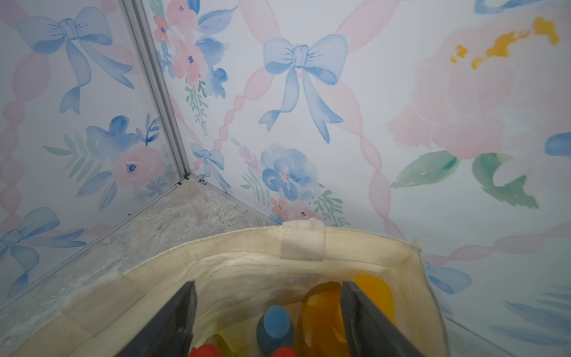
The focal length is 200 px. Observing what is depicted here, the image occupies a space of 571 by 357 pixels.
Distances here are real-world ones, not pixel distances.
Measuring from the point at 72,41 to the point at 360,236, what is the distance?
601 mm

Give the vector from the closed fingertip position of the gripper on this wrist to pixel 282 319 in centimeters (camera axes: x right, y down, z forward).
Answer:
(1.1, 10.6, 14.3)

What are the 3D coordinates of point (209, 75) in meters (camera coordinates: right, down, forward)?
(-0.141, -0.214, 0.445)

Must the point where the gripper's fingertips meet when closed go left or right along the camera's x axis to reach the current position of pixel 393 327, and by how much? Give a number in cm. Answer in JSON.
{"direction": "right", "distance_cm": 3.9}

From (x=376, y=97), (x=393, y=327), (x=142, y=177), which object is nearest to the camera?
(x=393, y=327)

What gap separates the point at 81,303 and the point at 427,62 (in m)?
0.408

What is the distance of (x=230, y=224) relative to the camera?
0.536 meters

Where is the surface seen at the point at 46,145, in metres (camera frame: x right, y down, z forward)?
(-0.468, -0.063, 0.413)

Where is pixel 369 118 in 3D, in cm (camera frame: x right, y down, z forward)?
(15.2, -8.8, 31.4)

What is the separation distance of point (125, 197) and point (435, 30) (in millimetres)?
745

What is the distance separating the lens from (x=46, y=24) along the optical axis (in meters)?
0.361

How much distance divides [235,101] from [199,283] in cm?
35.2

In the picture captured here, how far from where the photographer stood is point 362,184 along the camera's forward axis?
1.225 feet

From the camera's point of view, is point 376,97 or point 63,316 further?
point 376,97

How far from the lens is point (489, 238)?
29.7 centimetres

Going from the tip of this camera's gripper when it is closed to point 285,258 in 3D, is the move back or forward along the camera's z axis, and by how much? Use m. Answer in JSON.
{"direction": "forward", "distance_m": 0.090}

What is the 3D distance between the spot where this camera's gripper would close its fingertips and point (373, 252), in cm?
11.5

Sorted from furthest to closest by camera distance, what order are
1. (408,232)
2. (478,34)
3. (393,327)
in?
(408,232)
(478,34)
(393,327)

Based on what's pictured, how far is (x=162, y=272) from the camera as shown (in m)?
0.168

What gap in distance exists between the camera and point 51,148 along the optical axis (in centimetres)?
41.9

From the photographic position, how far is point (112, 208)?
1.857ft

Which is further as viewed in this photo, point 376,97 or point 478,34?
point 376,97

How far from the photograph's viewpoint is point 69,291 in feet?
1.336

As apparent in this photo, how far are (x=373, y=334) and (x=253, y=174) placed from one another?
47.4 centimetres

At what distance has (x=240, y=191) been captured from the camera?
598 mm

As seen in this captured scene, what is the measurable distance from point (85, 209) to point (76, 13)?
406mm

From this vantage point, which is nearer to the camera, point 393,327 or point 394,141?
point 393,327
